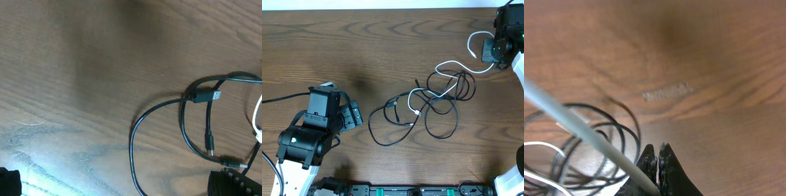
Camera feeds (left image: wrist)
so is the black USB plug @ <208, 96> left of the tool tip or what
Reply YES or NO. NO
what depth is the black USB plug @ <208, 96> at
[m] 0.317 meters
